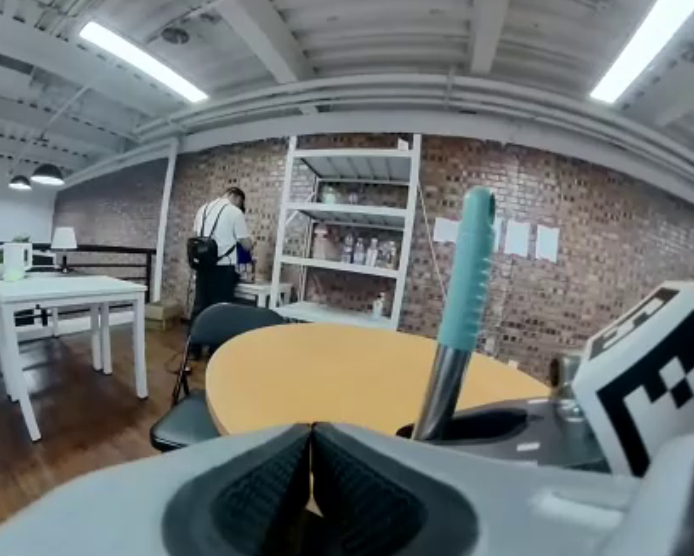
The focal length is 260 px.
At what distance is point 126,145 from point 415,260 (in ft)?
16.341

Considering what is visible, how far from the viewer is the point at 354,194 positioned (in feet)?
7.361

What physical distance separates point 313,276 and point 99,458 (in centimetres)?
225.4

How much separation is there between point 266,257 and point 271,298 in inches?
34.73

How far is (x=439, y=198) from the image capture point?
92.18 inches

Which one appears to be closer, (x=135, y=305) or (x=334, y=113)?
(x=135, y=305)

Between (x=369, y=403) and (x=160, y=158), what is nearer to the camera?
(x=369, y=403)

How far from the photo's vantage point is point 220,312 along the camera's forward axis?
0.995 m

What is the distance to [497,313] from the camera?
221.7 cm

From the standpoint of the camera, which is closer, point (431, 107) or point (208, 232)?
point (208, 232)

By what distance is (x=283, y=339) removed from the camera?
80.9 cm

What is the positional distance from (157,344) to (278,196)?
6.792ft

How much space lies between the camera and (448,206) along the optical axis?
232.5cm

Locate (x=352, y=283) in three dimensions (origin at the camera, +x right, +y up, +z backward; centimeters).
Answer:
(5.9, -4.9, -252.3)

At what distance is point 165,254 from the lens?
3.053m

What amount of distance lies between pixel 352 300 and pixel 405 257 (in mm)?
902

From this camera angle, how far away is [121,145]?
323.2cm

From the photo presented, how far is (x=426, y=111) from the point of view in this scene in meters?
2.342

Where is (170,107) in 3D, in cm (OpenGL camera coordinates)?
(-214.3, 225.1, -251.9)

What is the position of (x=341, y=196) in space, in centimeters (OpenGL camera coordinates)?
(-5.1, 82.4, -254.9)

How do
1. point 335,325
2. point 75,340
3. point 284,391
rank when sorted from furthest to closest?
point 75,340, point 335,325, point 284,391

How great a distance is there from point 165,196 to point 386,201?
288.0cm

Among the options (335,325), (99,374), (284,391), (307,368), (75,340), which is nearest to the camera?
(284,391)
